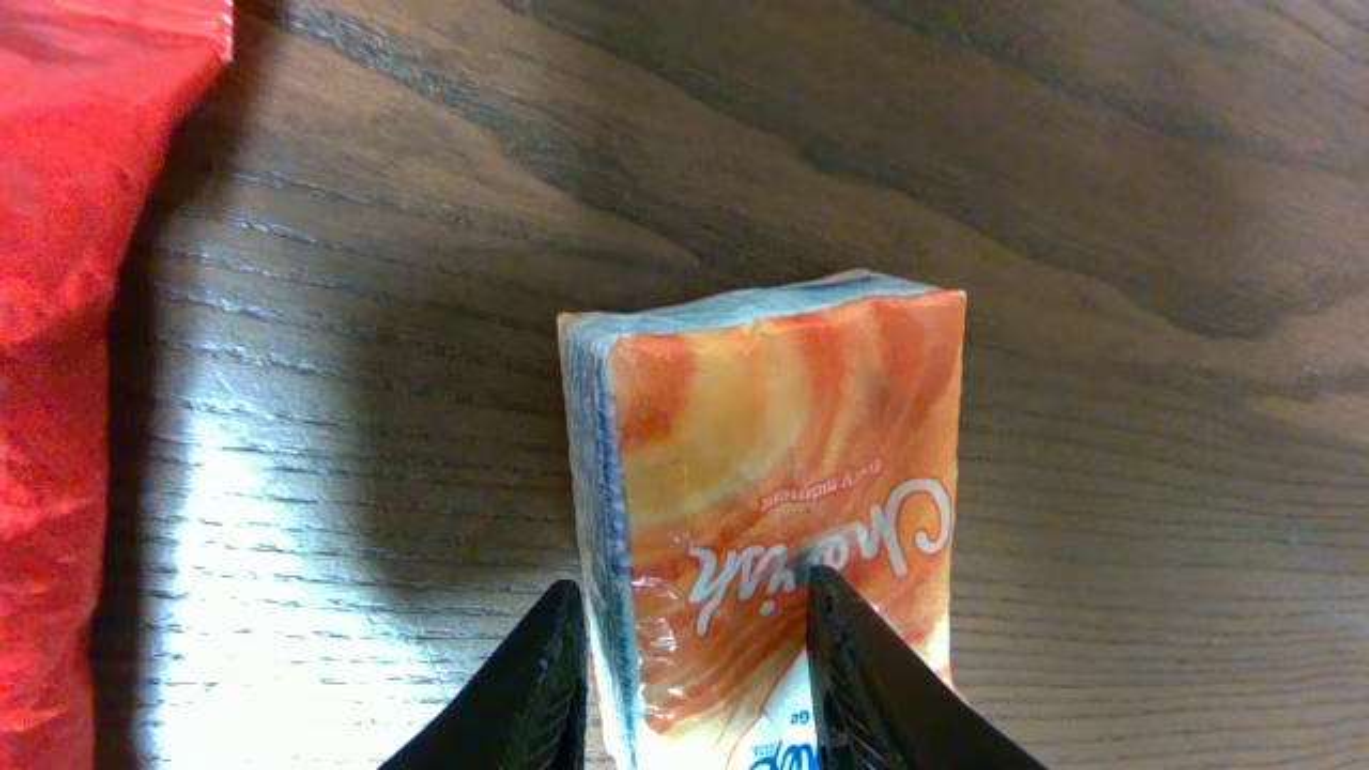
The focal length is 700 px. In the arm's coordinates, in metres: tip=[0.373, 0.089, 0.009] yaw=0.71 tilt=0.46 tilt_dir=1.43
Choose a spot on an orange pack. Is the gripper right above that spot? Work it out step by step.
Orange pack: at (773, 471)
Spot straight below the gripper: (676, 636)
Gap right in the image ≈ 0.009 m
Gap up in the image ≈ 0.025 m
Image right, in the arm's axes = (cos(yaw), sin(yaw)) = (cos(0.71), sin(0.71)) = (0.758, 0.652)
Image up, in the arm's axes = (-sin(yaw), cos(yaw)) = (-0.652, 0.758)
Move = gap right × image right + gap up × image up = 0.009 × (0.758, 0.652) + 0.025 × (-0.652, 0.758) = (-0.009, 0.025) m
Goal = tip + move = (0.373, 0.089) + (-0.009, 0.025) = (0.364, 0.114) m
Distance to move = √((-0.009)² + 0.025²) = 0.027 m
Lined up (within 0.02 m)? 0.027 ≥ 0.02, so no
